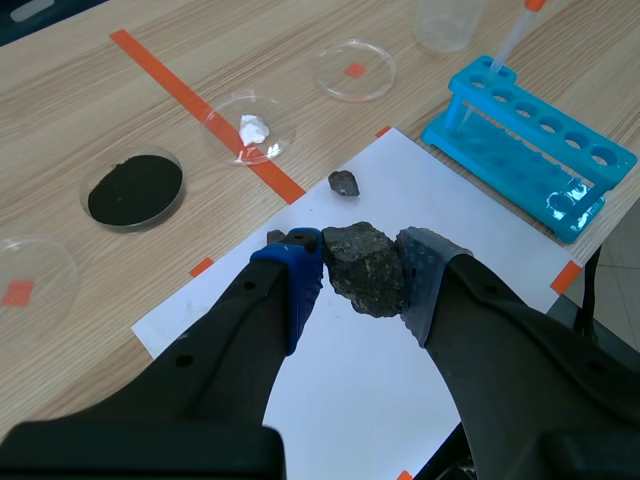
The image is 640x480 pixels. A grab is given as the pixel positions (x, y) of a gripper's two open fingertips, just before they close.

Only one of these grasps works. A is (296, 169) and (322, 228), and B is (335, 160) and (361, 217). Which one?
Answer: B

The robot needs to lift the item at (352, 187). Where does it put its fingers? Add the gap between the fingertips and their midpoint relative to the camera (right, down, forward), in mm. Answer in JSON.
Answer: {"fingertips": [[315, 185], [371, 191]], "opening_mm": 50, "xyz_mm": [18, -52, 349]}

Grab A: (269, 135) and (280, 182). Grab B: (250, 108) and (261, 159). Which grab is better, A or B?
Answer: B

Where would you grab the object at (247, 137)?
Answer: [[229, 137], [279, 130]]

